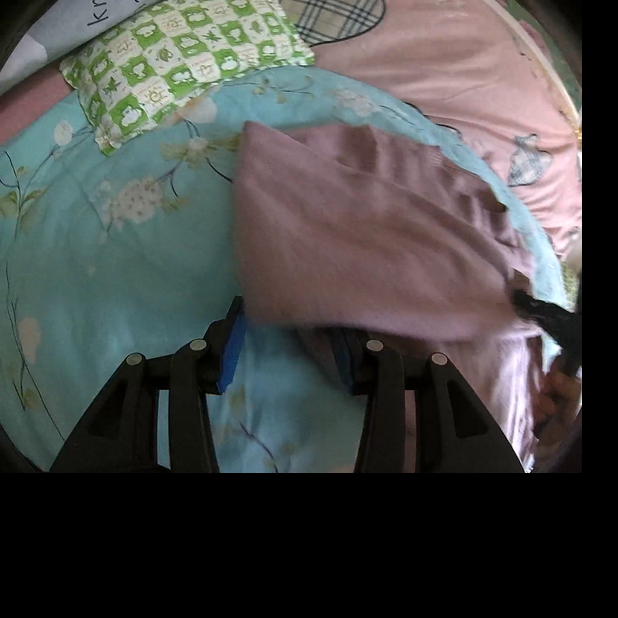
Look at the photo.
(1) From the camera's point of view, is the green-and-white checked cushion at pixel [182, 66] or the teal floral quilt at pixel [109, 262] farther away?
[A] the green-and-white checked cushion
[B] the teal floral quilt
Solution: [A] the green-and-white checked cushion
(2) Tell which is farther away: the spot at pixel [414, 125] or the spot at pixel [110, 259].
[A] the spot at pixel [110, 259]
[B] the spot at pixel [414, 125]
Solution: [B] the spot at pixel [414, 125]
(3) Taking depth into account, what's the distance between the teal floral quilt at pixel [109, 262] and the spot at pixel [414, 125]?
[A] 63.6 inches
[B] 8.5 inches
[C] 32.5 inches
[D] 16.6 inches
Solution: [D] 16.6 inches
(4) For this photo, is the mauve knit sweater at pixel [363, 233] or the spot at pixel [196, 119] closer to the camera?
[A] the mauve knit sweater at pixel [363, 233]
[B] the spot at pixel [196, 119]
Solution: [A] the mauve knit sweater at pixel [363, 233]
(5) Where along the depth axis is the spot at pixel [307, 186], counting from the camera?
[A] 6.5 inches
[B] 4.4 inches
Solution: [A] 6.5 inches
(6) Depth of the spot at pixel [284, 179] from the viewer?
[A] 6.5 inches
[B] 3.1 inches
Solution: [A] 6.5 inches
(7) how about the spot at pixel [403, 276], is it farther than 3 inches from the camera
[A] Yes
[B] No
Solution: [A] Yes
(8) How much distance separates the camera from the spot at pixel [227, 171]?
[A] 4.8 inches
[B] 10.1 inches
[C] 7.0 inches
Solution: [C] 7.0 inches
